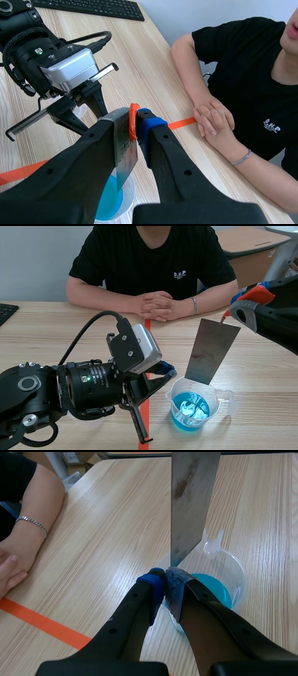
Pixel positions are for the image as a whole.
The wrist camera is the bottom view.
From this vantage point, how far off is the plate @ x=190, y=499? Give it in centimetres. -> 11.0
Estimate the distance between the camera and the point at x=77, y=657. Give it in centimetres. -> 5.4
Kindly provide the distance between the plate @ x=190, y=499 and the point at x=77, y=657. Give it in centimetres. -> 9.9
